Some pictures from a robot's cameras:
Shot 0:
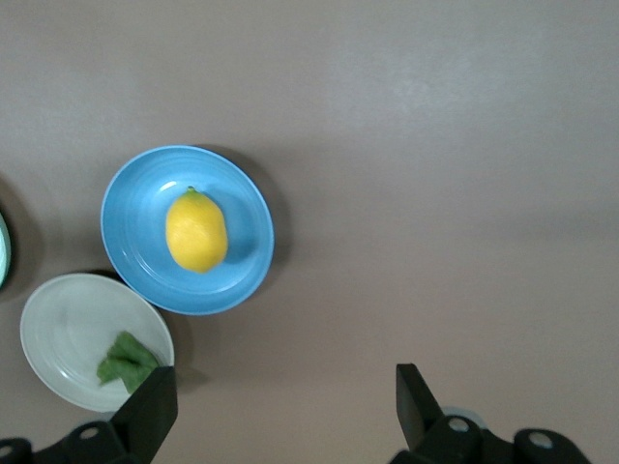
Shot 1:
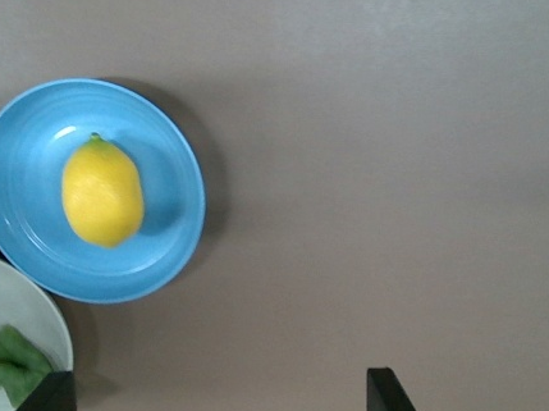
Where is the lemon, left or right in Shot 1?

left

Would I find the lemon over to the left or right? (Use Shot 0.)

left

